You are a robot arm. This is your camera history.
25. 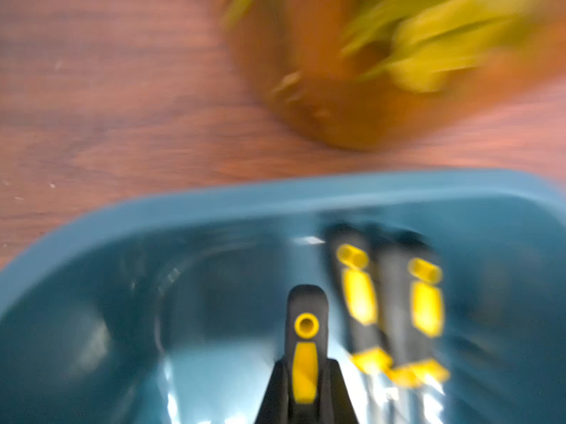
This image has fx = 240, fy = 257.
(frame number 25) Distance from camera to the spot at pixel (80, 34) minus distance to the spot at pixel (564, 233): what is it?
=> Just about 5.0 centimeters.
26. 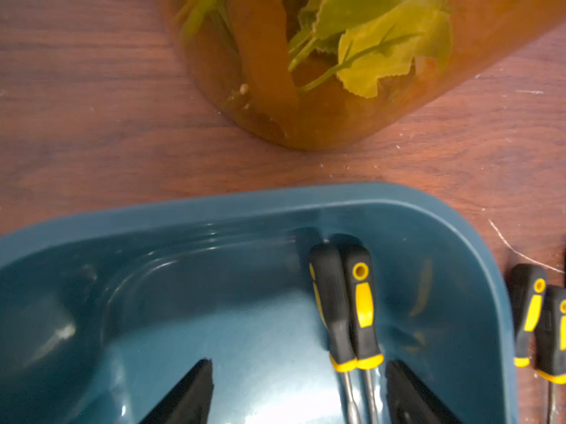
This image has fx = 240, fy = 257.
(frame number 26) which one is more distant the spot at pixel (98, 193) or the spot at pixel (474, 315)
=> The more distant is the spot at pixel (98, 193).
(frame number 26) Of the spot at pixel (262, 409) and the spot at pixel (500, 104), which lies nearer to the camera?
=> That's the spot at pixel (262, 409).
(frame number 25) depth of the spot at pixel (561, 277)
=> It's about 6.6 centimeters away.
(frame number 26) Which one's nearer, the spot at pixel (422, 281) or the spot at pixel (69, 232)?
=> The spot at pixel (69, 232) is nearer.
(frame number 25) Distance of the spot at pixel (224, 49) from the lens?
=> Estimated at 11.4 centimeters.
